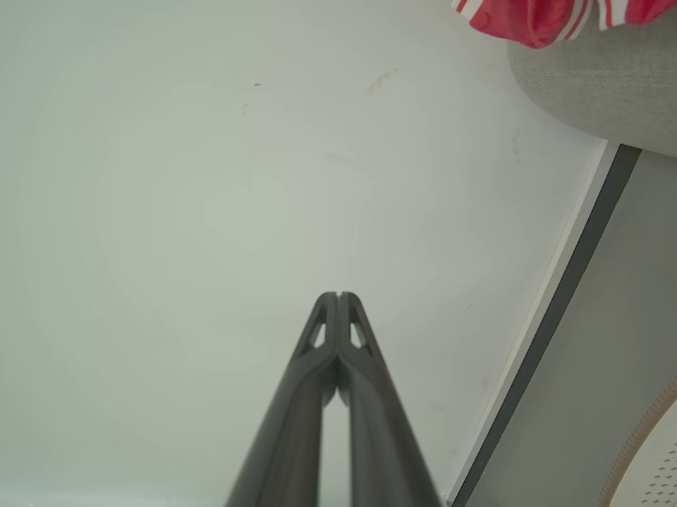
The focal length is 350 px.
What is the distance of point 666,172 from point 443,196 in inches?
12.98

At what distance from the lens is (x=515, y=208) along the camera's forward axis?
23.04 inches

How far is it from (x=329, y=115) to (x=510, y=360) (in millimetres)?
615

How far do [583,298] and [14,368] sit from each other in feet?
3.706

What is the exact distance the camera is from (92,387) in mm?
700

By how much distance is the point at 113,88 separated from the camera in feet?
1.579

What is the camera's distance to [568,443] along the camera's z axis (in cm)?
61.9

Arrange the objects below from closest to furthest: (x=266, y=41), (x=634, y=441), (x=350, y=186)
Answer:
1. (x=634, y=441)
2. (x=266, y=41)
3. (x=350, y=186)

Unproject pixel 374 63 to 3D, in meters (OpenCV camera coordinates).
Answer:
(0.047, -0.258, 0.486)

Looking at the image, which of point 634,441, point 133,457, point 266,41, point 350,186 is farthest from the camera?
point 133,457

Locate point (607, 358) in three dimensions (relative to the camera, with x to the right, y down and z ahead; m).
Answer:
(0.461, 0.179, 0.564)

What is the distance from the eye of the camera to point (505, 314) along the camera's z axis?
0.679 m

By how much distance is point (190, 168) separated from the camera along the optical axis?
0.532 metres

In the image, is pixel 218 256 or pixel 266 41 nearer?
pixel 266 41

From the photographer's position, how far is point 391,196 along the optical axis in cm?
56.4

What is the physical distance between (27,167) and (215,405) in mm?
552

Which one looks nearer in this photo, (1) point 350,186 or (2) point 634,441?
(2) point 634,441

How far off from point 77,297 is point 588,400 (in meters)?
0.941

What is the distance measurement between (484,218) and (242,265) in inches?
16.60

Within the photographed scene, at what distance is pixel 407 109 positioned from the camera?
512mm

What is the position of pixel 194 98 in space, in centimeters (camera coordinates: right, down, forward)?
(-19.9, -21.4, 49.2)

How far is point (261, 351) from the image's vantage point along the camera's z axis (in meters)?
0.685

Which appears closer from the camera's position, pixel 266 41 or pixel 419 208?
pixel 266 41
